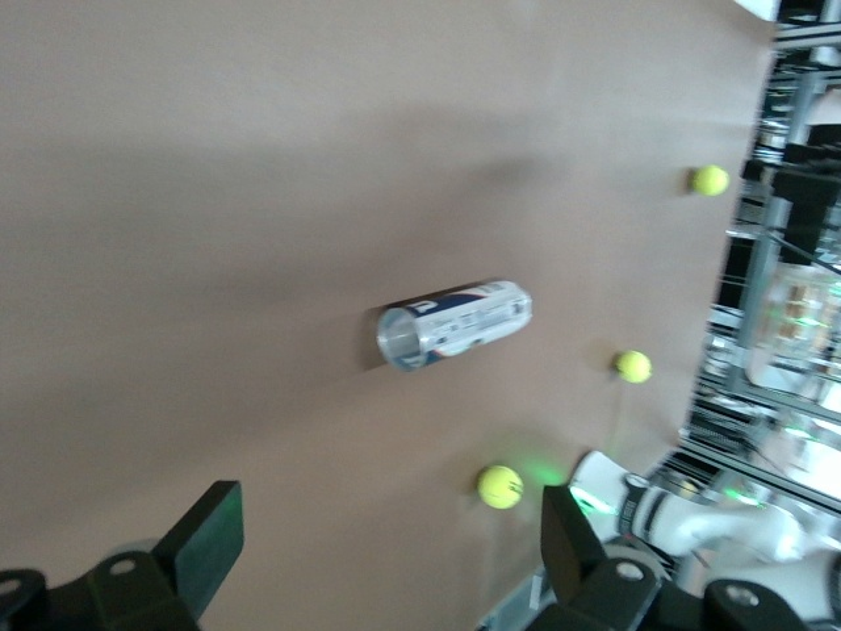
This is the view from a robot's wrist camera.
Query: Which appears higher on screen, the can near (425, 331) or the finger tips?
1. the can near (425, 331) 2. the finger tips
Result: 1.
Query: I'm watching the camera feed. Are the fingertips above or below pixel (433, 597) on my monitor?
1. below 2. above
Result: 2.
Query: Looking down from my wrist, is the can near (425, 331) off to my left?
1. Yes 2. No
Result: 2.
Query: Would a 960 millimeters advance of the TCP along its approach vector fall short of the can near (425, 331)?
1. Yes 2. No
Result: 2.
